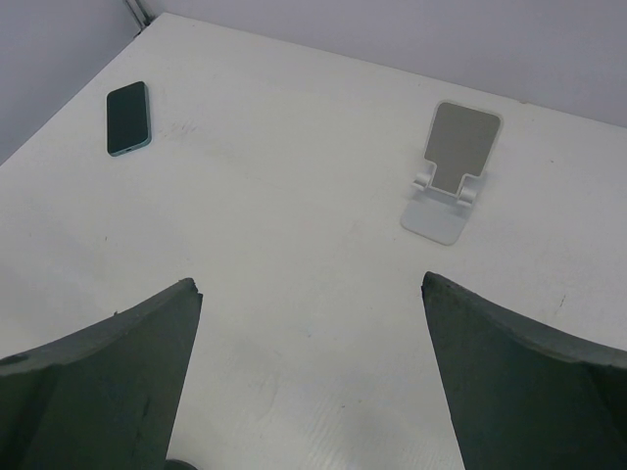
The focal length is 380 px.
From the lens, the spot at 523,353 is about 0.08 m away.
Compared with the spot at 253,452, the phone at 128,117 is farther from the lens by 0.25 m.
Of the spot at 230,436 and the spot at 136,169, the camera is closer to the spot at 230,436.
From the lens, the spot at 66,219 is about 0.55 m away.
